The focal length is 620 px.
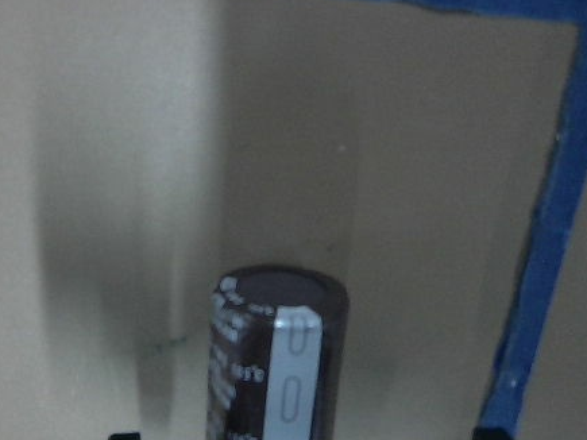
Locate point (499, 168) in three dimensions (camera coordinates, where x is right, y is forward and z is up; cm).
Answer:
(4.6, 14.3, 1.2)

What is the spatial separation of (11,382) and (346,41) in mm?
122

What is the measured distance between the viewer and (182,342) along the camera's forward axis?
0.157m

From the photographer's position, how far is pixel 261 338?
0.124 metres

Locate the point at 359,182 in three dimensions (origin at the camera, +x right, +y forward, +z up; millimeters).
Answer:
(15, 144, 9)

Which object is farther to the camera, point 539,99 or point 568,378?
point 568,378

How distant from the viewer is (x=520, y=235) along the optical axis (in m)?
0.148

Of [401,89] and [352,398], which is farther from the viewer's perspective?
[352,398]

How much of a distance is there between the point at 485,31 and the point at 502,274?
0.056 metres

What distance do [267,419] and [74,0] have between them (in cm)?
9.8

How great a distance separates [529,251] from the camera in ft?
0.490

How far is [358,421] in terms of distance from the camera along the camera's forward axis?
0.164m

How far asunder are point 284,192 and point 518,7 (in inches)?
2.48

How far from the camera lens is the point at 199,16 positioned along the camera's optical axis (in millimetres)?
133

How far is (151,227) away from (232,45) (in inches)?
1.84

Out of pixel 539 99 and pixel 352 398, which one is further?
pixel 352 398

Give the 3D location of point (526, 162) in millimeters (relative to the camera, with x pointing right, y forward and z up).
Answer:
(52, 143, 13)

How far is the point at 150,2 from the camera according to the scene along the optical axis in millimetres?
133

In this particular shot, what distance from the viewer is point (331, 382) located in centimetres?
13.2

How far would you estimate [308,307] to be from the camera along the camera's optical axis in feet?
0.418

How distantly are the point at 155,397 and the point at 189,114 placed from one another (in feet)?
0.248
